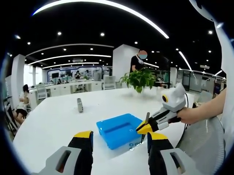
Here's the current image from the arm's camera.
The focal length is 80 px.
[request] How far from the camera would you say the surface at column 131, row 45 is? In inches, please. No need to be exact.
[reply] 124 inches.
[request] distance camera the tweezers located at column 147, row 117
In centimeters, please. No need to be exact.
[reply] 22 centimeters.
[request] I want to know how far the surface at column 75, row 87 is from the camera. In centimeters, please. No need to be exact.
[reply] 374 centimeters.
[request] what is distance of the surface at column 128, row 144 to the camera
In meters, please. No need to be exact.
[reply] 0.24 meters.
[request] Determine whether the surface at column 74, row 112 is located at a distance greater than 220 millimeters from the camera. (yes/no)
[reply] Yes.
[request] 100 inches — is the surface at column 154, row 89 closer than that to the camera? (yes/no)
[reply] Yes.
